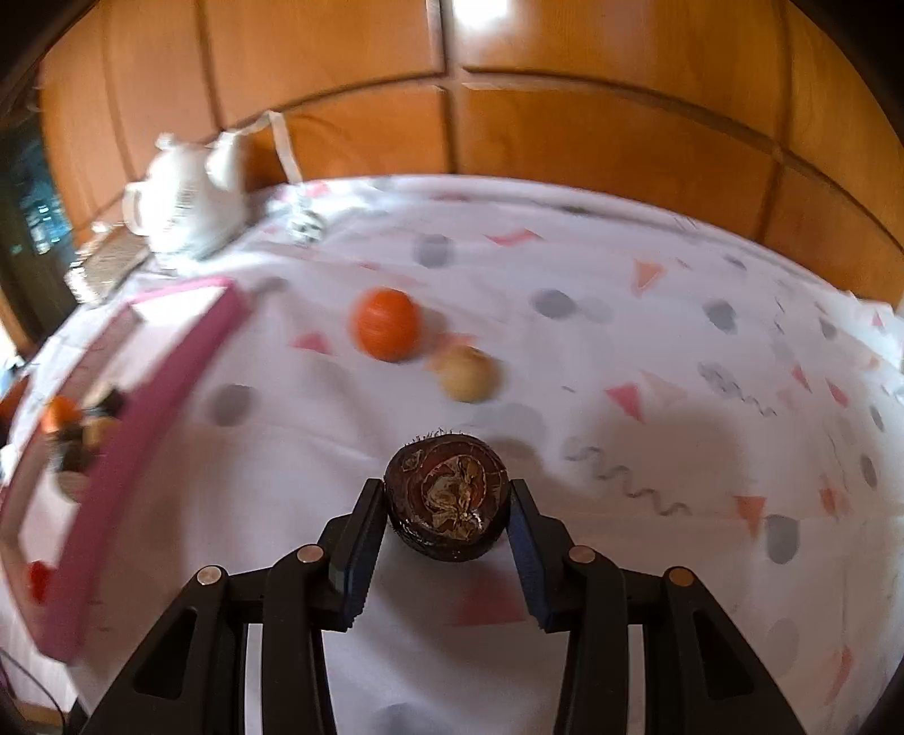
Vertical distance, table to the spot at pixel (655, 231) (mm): 16
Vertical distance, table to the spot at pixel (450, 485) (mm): 32
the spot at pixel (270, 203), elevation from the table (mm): 16
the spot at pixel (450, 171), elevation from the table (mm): 33
